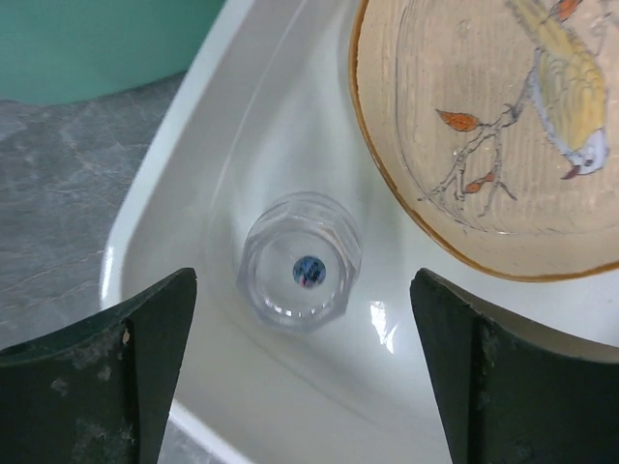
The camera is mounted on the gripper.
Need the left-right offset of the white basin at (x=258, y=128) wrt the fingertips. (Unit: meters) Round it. 0.02 meters to the left
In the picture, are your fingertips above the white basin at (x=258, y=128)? no
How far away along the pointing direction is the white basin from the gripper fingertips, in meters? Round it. 0.08 meters
